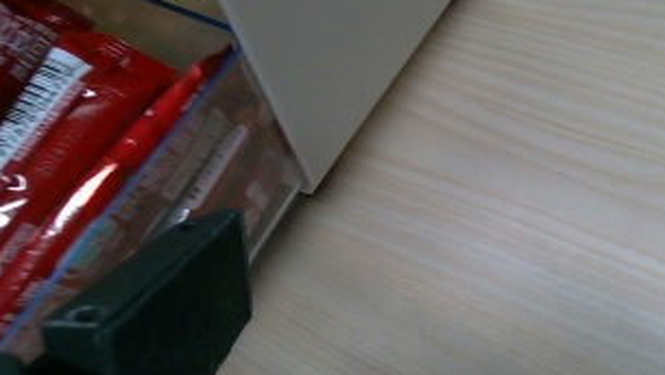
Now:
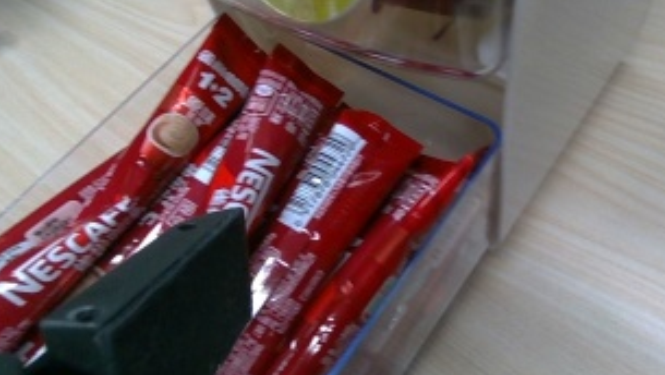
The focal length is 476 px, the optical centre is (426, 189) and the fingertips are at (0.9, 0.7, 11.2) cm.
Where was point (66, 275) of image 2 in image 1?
out of view
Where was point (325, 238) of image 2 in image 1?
[33, 184]
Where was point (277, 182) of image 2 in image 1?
out of view
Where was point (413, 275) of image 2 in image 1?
[145, 217]
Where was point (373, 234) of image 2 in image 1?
[89, 172]
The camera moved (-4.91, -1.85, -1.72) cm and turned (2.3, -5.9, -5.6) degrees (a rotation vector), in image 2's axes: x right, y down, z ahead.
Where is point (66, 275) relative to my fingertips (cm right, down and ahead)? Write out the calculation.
Same point in image 1: out of view, so can't triangulate
Depth ≈ 13.4 cm
Right of the camera ≈ -10.3 cm
Down from the camera ≈ 2.5 cm
Offset = (right, down, depth) − fingertips = (-10.3, 2.5, 13.4) − (0.9, 0.7, 11.2) = (-11.2, 1.8, 2.2) cm
Would closing now pinch that exact spot? no
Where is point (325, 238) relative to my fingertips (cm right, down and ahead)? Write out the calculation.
Same point in image 1: (33, 184)
Lens distortion: small
Corrected for the turn = (33, 184) rotated by (-2.3, 5.9, 5.6) degrees = (111, 170)
Shift in x = 111 − 325 = -214 px
Pixels from centre = 111 − 426 = -315 px
Depth = (focal length × move right − pixels from centre × move ahead) / shift = (476 × (-4.91) − (-315) × (-1.72)) / (-214) = (-2337.16 − 541.8) / (-214) = -2878.96 / (-214) = 13.5 cm
Right of the camera = (x − centre x) × depth / focal length = (325 − 426) × 13.5 / 476 = -2.9 cm
Down from the camera = (y − centre y) × depth / focal length = (238 − 189) × 13.5 / 476 = 1.4 cm
Offset = (right, down, depth) − fingertips = (-2.9, 1.4, 13.5) − (0.9, 0.7, 11.2) = (-3.8, 0.7, 2.3) cm
Would closing now pinch that exact spot? no
